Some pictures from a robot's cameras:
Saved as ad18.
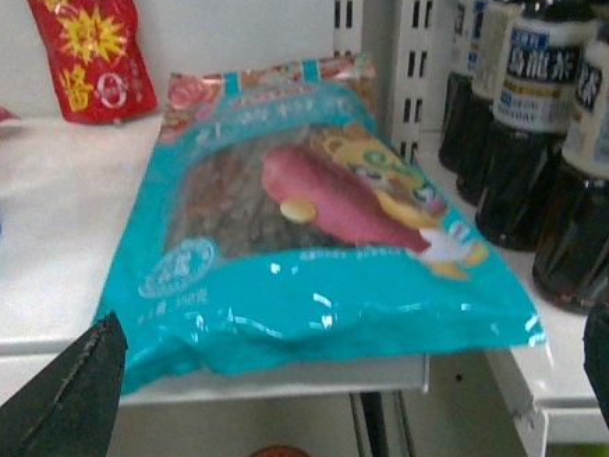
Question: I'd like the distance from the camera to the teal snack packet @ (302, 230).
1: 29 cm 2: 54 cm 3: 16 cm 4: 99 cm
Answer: 1

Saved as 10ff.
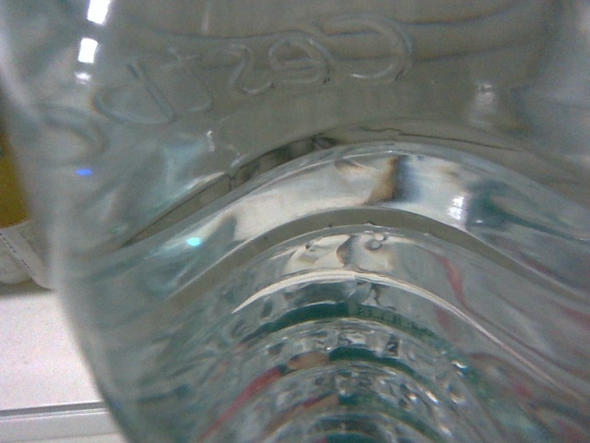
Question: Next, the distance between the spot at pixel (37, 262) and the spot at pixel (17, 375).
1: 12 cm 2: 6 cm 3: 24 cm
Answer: 1

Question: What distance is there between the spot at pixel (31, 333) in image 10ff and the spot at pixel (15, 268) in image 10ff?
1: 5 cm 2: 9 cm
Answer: 2

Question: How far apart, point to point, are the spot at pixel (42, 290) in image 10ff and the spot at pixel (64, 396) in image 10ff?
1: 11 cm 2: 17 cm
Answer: 2

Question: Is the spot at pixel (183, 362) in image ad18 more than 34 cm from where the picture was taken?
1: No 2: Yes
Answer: 1

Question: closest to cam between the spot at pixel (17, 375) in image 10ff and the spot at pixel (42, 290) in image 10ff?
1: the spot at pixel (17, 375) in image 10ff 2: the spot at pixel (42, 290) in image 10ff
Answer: 1

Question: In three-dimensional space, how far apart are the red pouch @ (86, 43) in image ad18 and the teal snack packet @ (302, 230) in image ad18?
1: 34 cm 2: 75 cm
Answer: 1

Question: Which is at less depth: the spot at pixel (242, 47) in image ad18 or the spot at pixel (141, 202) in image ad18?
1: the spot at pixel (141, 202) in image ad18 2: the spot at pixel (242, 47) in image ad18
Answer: 1

